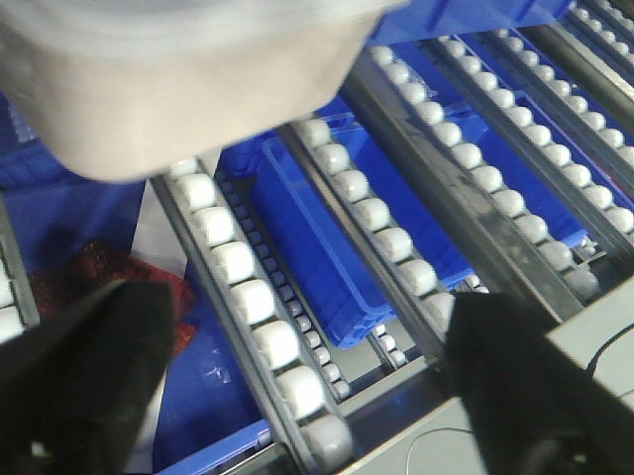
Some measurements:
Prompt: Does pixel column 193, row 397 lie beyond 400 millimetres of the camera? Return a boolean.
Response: true

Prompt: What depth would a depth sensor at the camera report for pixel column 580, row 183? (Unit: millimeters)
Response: 560 millimetres

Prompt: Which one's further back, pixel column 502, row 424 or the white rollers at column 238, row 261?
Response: the white rollers at column 238, row 261

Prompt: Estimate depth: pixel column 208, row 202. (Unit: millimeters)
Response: 393 millimetres

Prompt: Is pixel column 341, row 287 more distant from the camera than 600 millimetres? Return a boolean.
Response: true

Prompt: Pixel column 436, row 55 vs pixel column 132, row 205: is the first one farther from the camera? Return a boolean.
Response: false

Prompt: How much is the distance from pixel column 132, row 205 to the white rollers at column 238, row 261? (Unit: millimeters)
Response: 590 millimetres

